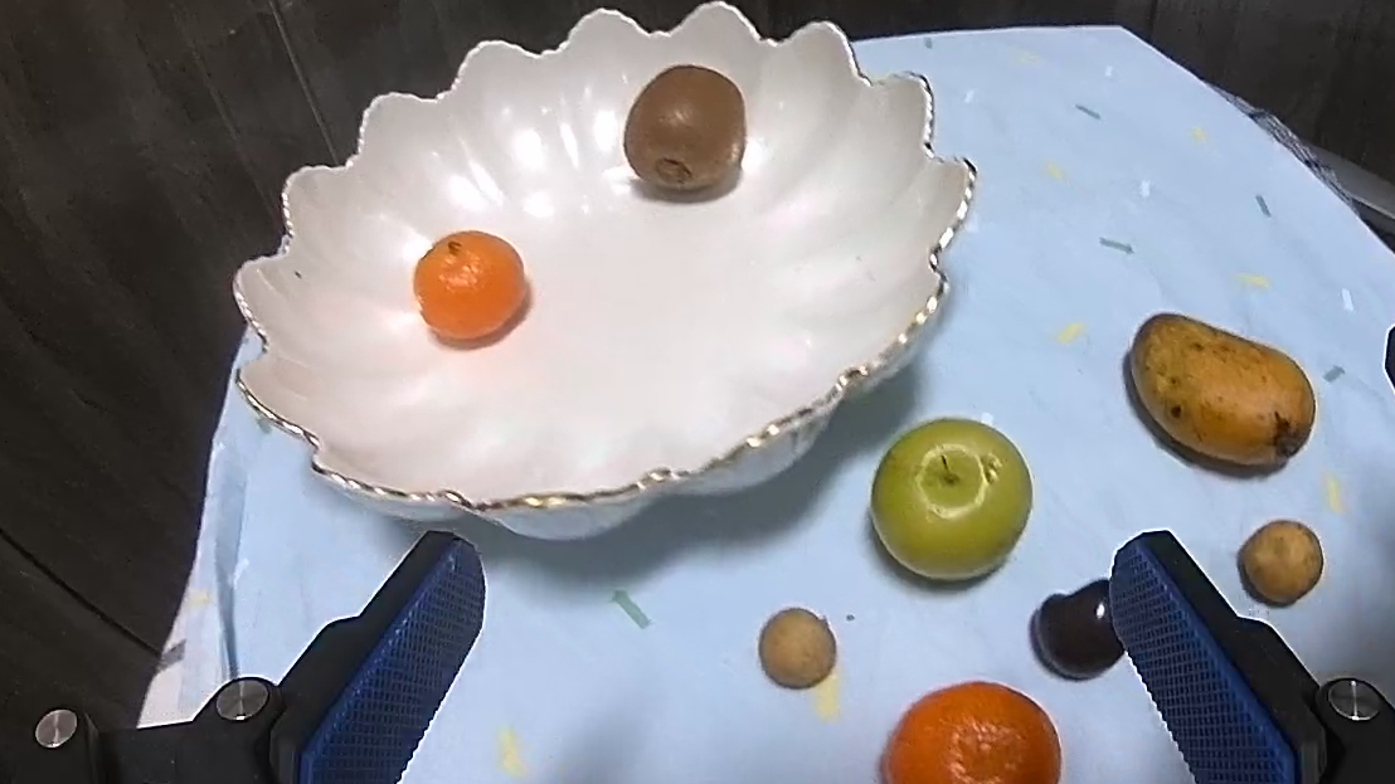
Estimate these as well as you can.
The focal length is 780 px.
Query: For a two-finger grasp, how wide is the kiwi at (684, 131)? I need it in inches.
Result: I'd say 2.1 inches.
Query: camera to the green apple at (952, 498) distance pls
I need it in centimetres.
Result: The depth is 20.7 centimetres.
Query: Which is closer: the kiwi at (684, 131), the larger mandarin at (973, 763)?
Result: The larger mandarin is in front.
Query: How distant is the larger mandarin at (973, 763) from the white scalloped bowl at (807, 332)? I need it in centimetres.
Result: It's about 17.0 centimetres.
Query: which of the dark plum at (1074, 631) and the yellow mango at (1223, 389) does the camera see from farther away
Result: My answer is the yellow mango.
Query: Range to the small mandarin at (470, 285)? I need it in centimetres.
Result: Approximately 28.2 centimetres.
